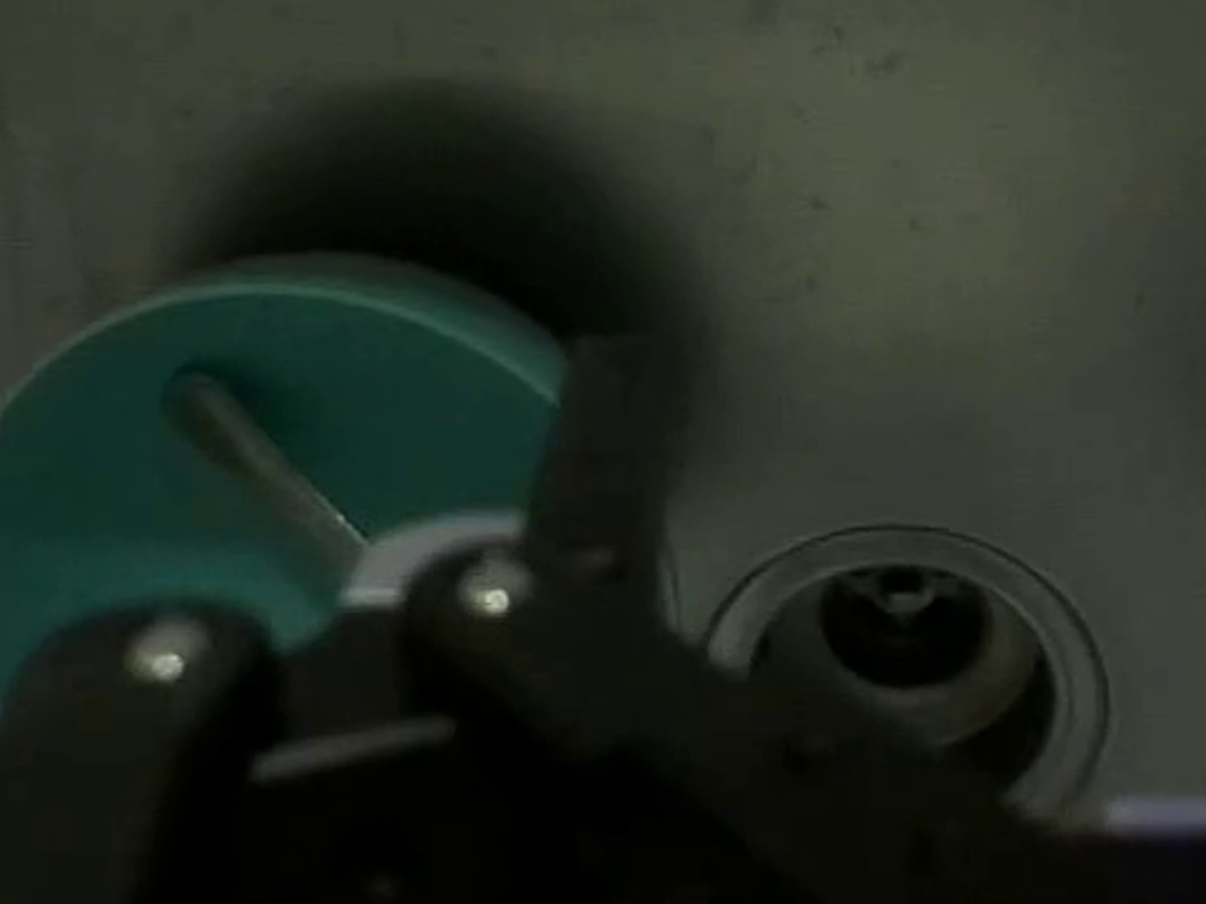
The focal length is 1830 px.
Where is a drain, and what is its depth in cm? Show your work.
Location: (895, 613)
Edges: (765, 563), (1106, 724)
Size in the image = sqrt((1106 - 765)**2 + (724 - 563)**2) = 377 px
Real size ~ 10.6 cm
Distance = focal length * real size / size in the image = 1830 * 10.6 / 377 = 51.5 cm
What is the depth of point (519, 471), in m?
0.480
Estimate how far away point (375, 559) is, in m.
0.443
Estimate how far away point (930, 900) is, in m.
0.082
